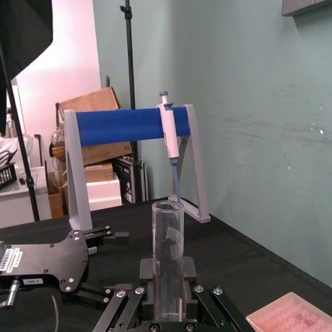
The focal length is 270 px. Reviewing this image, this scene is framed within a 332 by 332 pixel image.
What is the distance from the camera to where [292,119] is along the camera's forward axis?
77.5cm

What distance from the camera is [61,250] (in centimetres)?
31.5

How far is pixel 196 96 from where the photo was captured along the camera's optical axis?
1167mm

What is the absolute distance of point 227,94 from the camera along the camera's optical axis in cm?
99.6

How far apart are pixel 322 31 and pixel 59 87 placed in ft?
7.424

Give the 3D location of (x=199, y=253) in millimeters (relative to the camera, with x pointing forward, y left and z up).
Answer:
(524, -64, -168)

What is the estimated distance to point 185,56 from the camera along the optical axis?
47.47 inches

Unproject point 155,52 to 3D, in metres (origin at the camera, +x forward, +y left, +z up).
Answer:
(1.443, 0.054, 0.601)

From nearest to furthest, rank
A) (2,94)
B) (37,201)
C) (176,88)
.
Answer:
(2,94) < (37,201) < (176,88)

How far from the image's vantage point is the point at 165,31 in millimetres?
1325

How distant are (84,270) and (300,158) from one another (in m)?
0.674

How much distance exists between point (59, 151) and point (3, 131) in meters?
0.976

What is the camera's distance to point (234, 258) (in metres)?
0.507

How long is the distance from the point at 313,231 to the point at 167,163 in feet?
2.877

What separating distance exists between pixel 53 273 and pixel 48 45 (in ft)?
3.532

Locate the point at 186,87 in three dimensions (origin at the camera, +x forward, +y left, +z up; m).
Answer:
(1.229, -0.090, 0.351)

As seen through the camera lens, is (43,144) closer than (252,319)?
No

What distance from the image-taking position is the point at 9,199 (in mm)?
1083

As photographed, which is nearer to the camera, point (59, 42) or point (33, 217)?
point (33, 217)

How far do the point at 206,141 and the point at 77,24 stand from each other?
1954 mm

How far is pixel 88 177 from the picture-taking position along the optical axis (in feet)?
5.590

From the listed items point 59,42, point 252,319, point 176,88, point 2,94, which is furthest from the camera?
point 59,42

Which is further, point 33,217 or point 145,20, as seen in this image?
point 145,20
